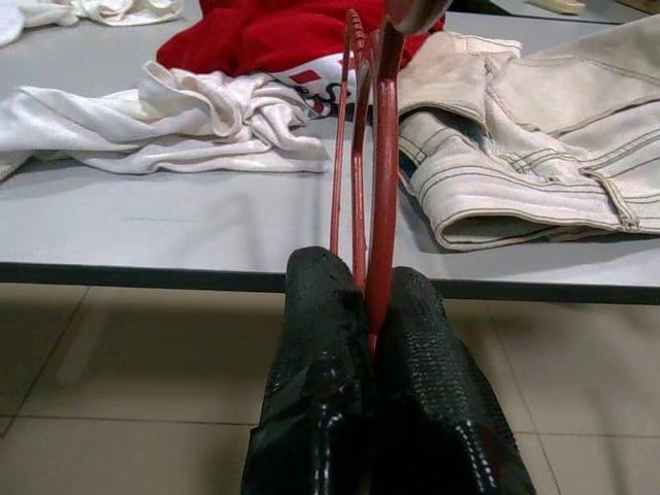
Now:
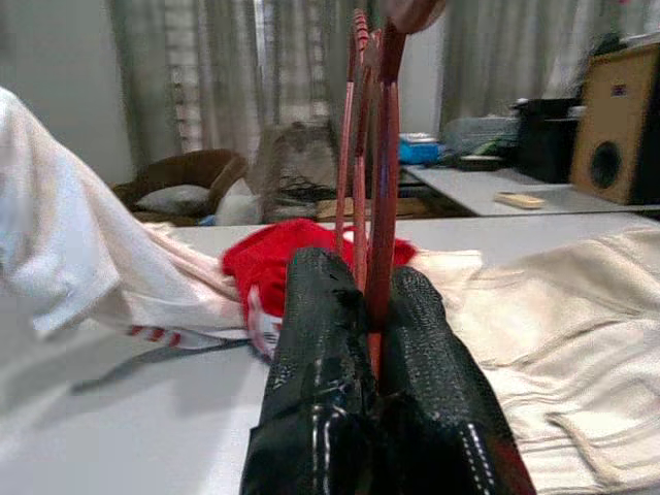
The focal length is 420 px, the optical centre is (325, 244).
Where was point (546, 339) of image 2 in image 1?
[587, 113]
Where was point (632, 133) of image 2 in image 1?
out of view
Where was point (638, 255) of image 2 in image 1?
out of view
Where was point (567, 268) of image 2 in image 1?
[626, 49]
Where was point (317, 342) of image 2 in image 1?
on the gripper
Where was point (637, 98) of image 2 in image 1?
out of view
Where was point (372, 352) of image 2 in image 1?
on the gripper
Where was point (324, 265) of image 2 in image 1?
on the gripper
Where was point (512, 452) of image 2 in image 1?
on the gripper
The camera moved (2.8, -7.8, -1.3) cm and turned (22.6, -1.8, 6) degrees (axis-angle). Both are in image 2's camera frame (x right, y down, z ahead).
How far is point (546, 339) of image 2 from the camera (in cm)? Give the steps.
Same point in image 1: (587, 113)
Lens distortion: small
Without the rotation = (587, 113) rotated by (-22.6, 1.8, -6) degrees = (585, 255)
Disparity in y = 255 - 339 = -84 px
Pixels from centre = 255 - 244 = 11 px
Depth = (focal length * move down - pixels from centre * move ahead) / disparity = (420 * (-7.8) - 11 * (-1.3)) / (-84) = (-3276 - (-14.3)) / (-84) = -3261.7 / (-84) = 38.8 cm
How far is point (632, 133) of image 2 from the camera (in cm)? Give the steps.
Same point in image 1: out of view, so can't triangulate
Depth ≈ 88.8 cm
